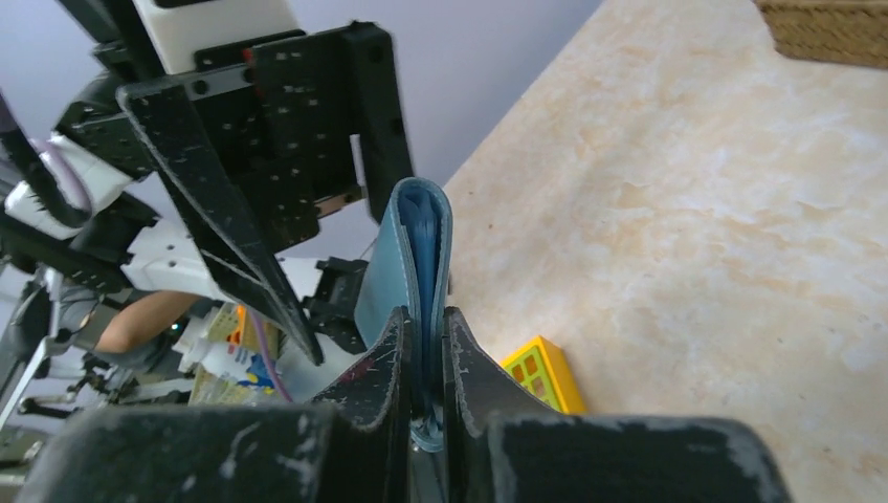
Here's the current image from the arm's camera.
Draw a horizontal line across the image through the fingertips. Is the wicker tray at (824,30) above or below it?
above
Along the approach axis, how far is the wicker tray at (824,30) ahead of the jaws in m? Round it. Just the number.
0.25
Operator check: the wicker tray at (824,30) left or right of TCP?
right
